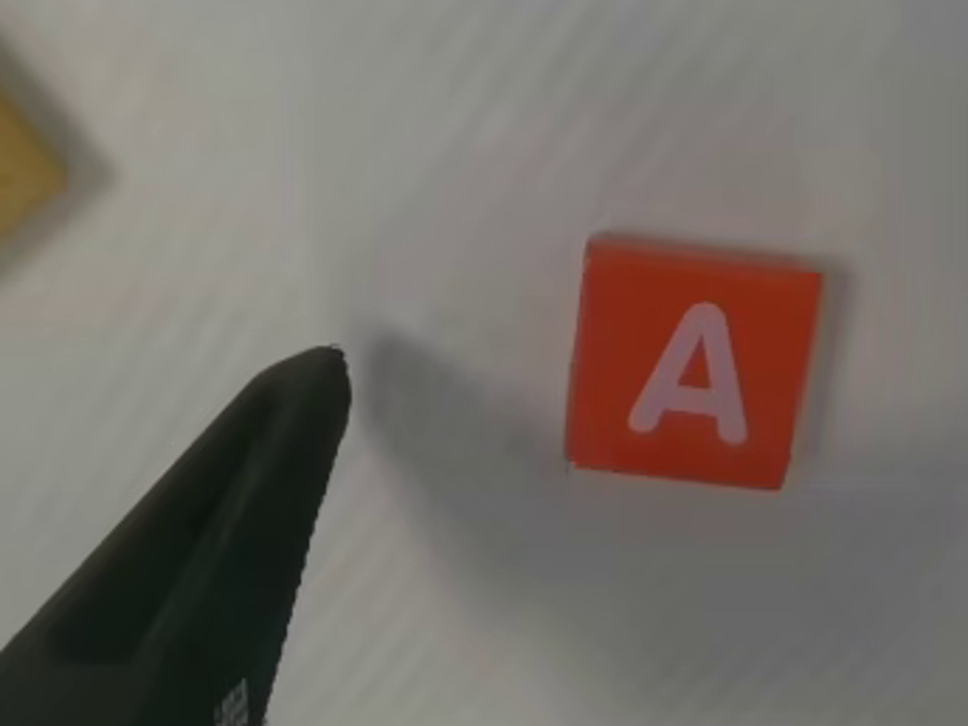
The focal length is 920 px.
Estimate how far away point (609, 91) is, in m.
0.12
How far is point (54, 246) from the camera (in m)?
0.13
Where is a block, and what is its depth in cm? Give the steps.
Location: (696, 322)
Opposite edges: (575, 347), (806, 380)
Size in pixels = sqrt((806 - 575)^2 + (380 - 347)^2) = 233 px
Physical size ≈ 3.0 cm
Distance from the camera = focal length * physical size / size in pixels = 920 * 3.0 / 233 = 11.8 cm
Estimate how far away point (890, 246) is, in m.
0.13
